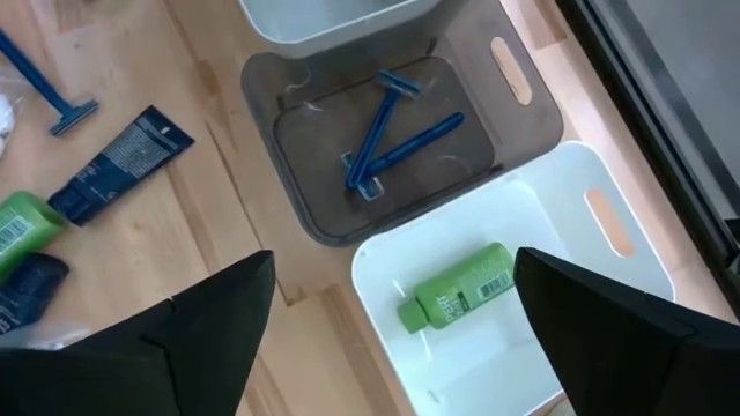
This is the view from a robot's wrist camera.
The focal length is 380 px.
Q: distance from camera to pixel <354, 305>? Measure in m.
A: 0.301 m
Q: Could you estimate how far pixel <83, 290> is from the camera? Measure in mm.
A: 276 mm
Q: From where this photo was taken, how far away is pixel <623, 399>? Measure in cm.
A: 7.4 cm
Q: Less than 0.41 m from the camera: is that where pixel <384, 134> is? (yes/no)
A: yes
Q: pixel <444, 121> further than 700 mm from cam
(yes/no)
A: no
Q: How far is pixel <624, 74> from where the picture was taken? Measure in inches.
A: 13.9 in
